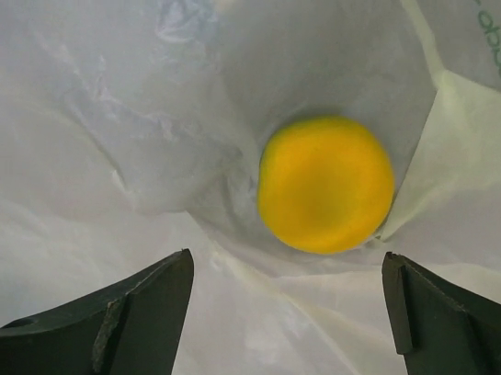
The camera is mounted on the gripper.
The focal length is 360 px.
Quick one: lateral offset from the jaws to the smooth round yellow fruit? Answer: Right: 0.020 metres.
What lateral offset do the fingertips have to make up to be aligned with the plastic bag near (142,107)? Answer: Left: 0.084 metres.
